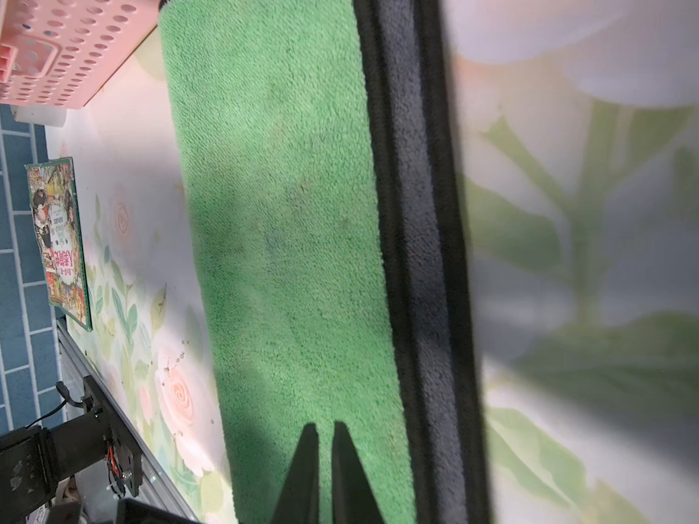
L/R of the pink basket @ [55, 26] w.r.t. gripper = left
TCP approach distance the pink basket (mm) = 188
